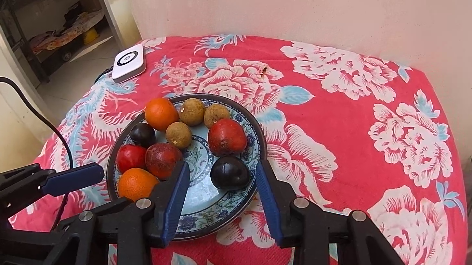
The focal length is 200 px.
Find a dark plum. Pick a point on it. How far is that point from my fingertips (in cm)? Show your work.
Where the fingertips would meet: at (225, 170), depth ≈ 12.9 cm
Dark plum: at (230, 173), depth ≈ 13.5 cm
Ahead = object depth - fingertip depth = 13.5 - 12.9 = 0.6 cm
Right of the fingertips ≈ 0.3 cm
Down from the fingertips ≈ 0.4 cm
Distance = √(ahead² + right² + down²) = √(0.6² + 0.3² + 0.4²) = 0.8 cm
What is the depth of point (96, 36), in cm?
226.8
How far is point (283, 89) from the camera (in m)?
0.221
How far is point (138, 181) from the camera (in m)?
0.131
